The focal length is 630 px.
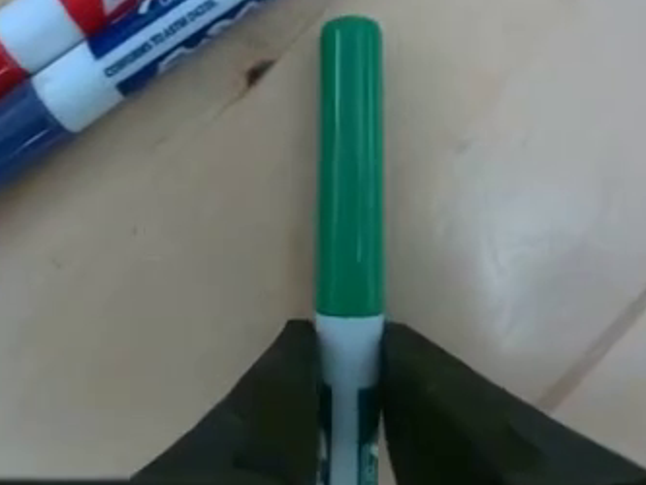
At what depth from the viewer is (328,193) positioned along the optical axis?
9.7cm

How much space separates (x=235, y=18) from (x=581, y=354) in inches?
3.13

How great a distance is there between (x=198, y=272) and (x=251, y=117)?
27 mm

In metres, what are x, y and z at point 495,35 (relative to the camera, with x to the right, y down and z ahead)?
(0.028, -0.034, 0.104)

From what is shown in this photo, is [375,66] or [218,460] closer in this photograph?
[218,460]

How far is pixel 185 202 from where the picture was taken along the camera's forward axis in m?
0.105

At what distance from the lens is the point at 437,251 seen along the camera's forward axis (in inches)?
4.22

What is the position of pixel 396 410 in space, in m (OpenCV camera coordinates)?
(0.010, 0.024, 0.092)

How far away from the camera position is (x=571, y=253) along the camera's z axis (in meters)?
0.108

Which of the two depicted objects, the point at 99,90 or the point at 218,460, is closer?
the point at 218,460

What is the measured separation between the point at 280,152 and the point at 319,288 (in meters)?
0.024

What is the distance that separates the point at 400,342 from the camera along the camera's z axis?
9.7 cm

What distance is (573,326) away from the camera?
0.109 m

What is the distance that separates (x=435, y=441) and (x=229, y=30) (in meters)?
0.070

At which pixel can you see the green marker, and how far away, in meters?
(348, 173), 0.096 meters

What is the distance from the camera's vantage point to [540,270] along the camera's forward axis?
10.8 cm

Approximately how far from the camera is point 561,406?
111 mm

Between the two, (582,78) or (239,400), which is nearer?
(239,400)

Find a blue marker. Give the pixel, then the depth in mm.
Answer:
(82, 123), 96 mm

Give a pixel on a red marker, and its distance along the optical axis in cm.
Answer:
(35, 45), 9.2 cm
